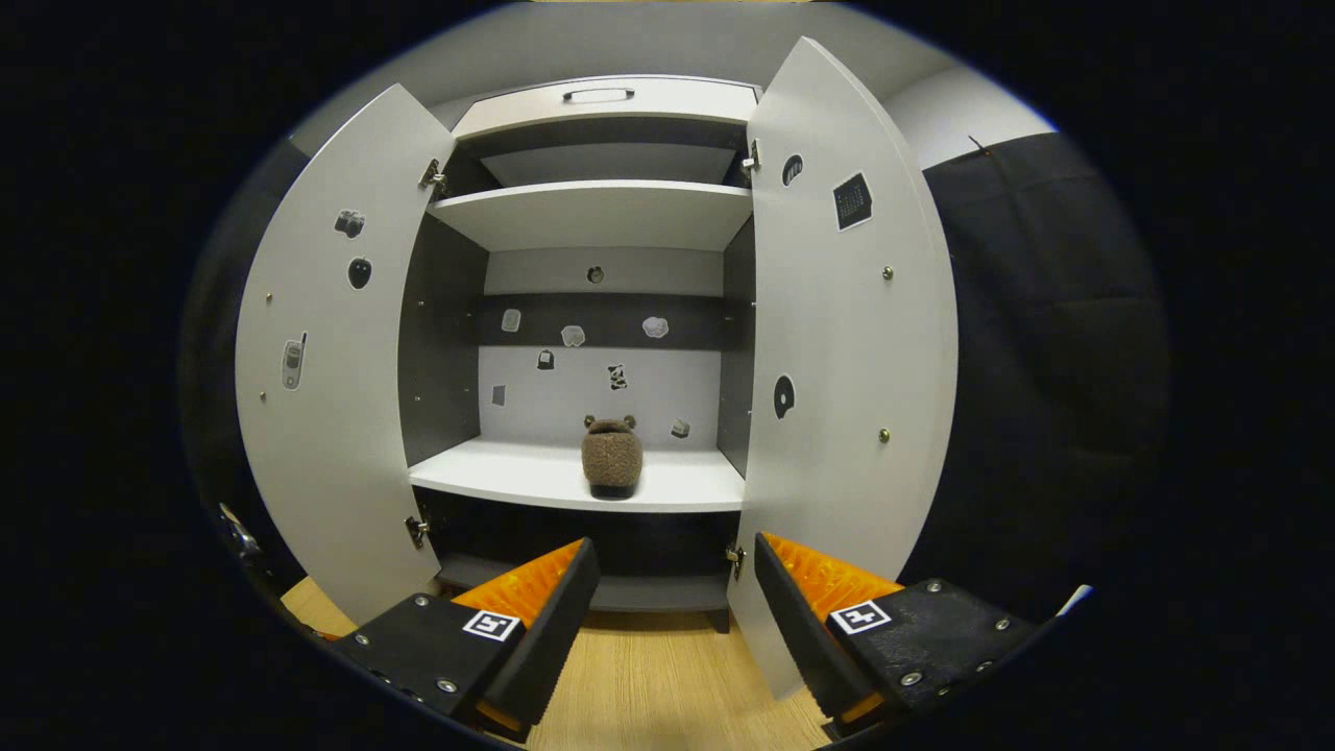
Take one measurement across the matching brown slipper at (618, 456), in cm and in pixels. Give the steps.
Actual size ≈ 7.7 cm
Edge pixels: (581, 458), (642, 456)
Size in the image = √((642 − 581)² + (458 − 456)²) = 61 px
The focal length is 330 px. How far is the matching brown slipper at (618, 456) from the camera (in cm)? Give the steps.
Distance from the camera = focal length × actual size / size in the image = 330 × 7.7 / 61 = 41.7 cm
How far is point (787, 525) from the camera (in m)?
0.272
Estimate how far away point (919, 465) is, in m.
0.133
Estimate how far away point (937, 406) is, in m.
0.125
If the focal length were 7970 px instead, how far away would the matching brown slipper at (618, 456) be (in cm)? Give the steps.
Distance from the camera = focal length × actual size / size in the image = 7970 × 7.7 / 61 = 1006.0 cm
